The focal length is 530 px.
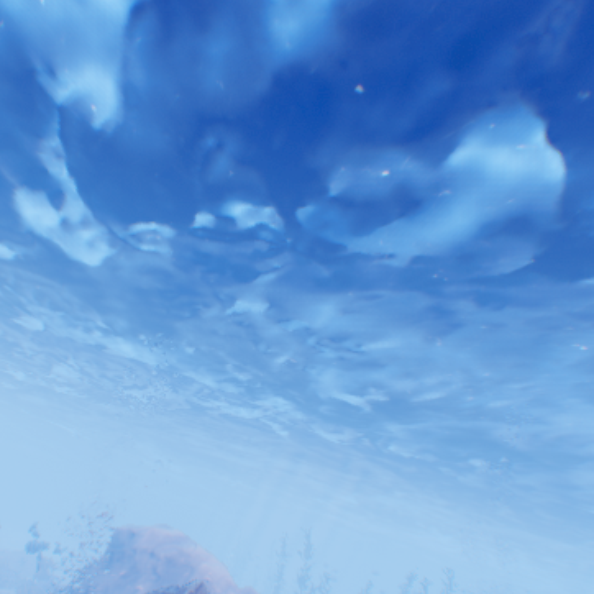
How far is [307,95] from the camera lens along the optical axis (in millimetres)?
9472

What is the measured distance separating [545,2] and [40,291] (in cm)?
1830

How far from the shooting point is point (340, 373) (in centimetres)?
1990

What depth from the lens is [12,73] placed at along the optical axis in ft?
33.9

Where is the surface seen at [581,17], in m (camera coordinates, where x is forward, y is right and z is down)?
(7.67, 3.42, -3.34)

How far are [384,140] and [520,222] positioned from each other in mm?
3203

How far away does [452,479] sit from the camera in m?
30.1

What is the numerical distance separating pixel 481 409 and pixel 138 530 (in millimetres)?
13374

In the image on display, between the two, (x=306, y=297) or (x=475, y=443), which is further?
(x=475, y=443)

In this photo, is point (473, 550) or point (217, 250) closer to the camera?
point (217, 250)

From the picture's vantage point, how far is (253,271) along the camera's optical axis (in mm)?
14837

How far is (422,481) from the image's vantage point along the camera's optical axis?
32.3 metres

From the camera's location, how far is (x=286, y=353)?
19.5 m

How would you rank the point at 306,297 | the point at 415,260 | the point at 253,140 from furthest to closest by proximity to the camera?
the point at 306,297
the point at 415,260
the point at 253,140

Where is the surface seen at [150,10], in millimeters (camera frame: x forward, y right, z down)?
(8679, -2340, -4333)

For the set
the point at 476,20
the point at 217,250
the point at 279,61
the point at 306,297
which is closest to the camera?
the point at 476,20

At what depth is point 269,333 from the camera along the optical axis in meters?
18.3

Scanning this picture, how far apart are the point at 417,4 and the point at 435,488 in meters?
30.5

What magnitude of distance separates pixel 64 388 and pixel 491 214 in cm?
3215

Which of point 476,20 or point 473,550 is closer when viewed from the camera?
point 476,20

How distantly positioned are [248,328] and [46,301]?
8926mm

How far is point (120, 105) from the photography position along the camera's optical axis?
414 inches

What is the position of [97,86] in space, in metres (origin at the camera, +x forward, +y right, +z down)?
(10.19, -3.81, -3.88)
